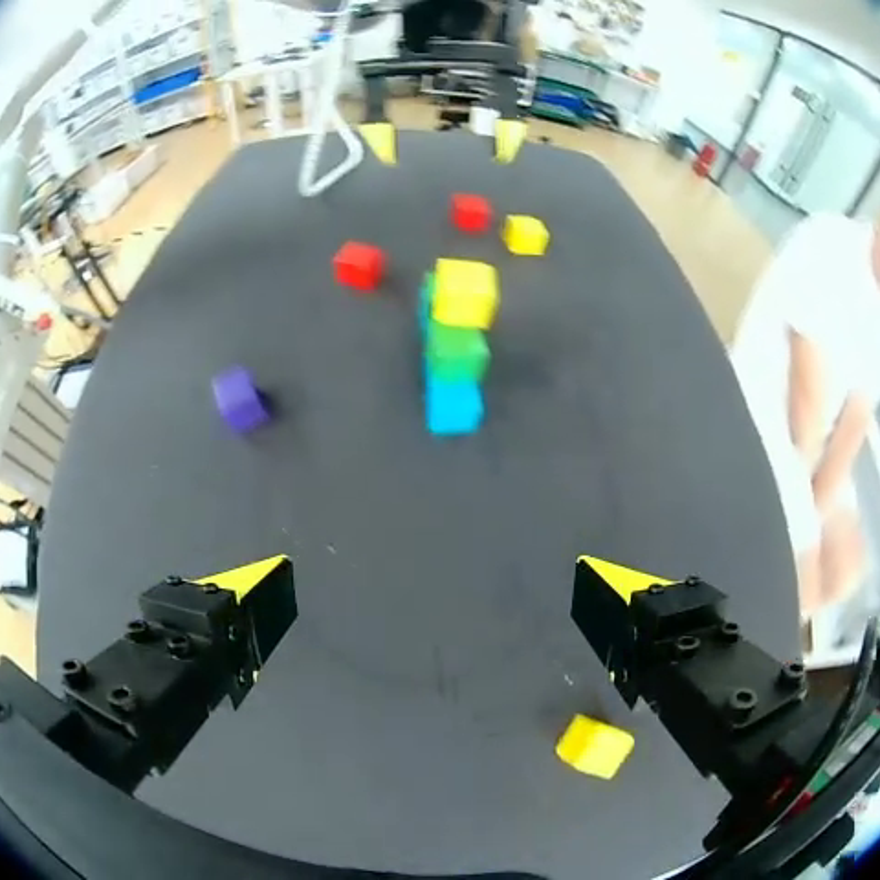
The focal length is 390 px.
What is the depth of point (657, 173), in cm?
258.1
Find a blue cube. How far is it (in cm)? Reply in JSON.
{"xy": [455, 407], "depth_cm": 24.8}
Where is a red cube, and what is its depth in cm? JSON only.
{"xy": [470, 209], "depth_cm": 36.5}
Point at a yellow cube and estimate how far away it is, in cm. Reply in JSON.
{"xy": [462, 285], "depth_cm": 21.5}
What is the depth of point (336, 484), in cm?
24.3
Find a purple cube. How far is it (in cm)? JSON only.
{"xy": [242, 407], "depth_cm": 23.3}
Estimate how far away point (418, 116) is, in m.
2.488
